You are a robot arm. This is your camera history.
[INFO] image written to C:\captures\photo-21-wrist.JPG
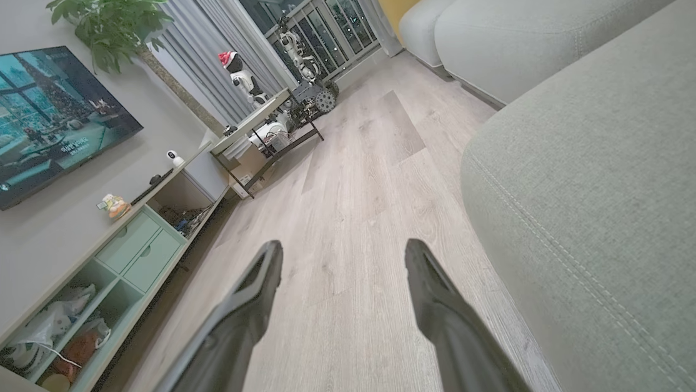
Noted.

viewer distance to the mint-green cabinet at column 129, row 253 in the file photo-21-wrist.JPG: 153.0 cm
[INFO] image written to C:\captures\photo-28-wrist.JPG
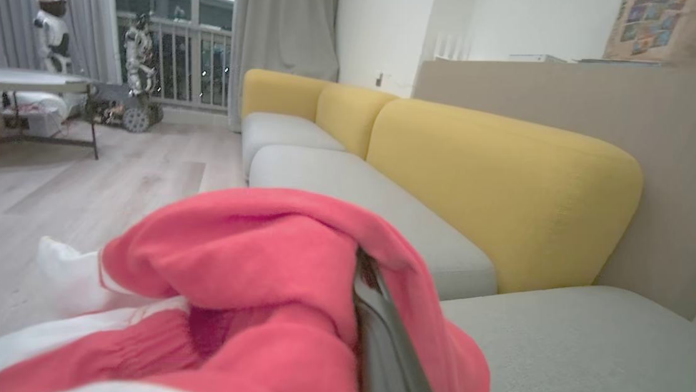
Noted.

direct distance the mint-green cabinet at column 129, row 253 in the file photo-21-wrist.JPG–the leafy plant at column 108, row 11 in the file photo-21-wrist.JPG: 236.9 cm
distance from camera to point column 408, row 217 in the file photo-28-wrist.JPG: 91.5 cm
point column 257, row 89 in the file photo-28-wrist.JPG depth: 258.6 cm
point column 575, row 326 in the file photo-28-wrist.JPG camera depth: 56.2 cm
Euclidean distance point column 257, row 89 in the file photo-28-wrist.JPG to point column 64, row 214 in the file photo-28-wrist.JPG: 170.4 cm
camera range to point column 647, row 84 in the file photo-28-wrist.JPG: 74.8 cm
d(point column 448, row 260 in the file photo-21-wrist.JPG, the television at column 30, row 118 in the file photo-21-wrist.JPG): 237.0 cm
